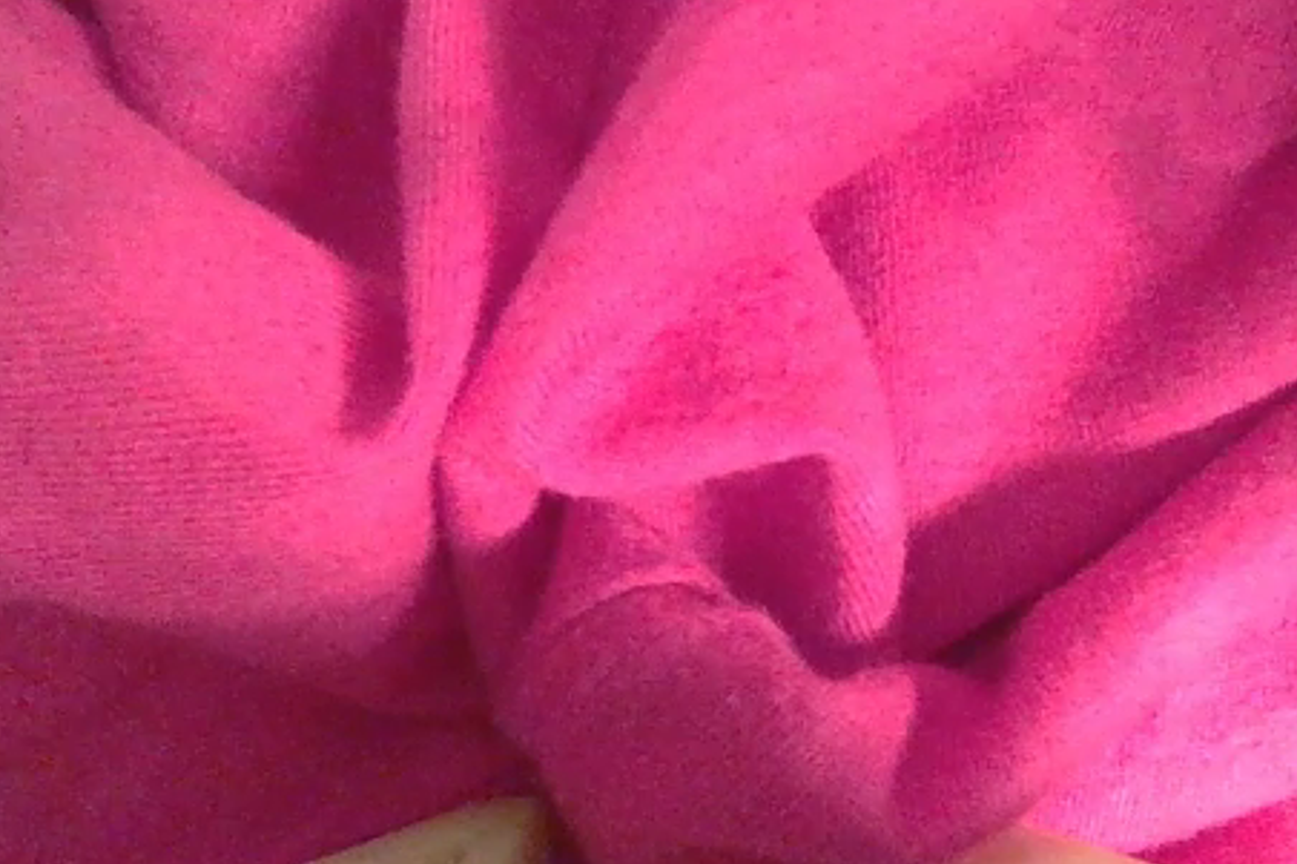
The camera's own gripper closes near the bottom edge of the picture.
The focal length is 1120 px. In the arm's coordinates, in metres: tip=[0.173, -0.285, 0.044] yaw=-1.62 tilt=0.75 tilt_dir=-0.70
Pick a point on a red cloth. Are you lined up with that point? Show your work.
Red cloth: pixel (707, 291)
Spot straight below the gripper: (708, 844)
Gap right in the picture ≈ -0.011 m
Gap up in the picture ≈ 0.043 m
Picture right, in the arm's axes = (cos(yaw), sin(yaw)) = (cos(-1.62), sin(-1.62)) = (-0.049, -0.999)
Picture up, in the arm's axes = (-sin(yaw), cos(yaw)) = (0.999, -0.049)
Move = gap right × picture right + gap up × picture up = -0.011 × (-0.049, -0.999) + 0.043 × (0.999, -0.049) = (0.043, 0.009) m
Goal = tip + move = (0.173, -0.285) + (0.043, 0.009) = (0.216, -0.276) m
Distance to move = √(0.043² + 0.009²) = 0.044 m
Lined up (within 0.02 m)? 0.044 ≥ 0.02, so no
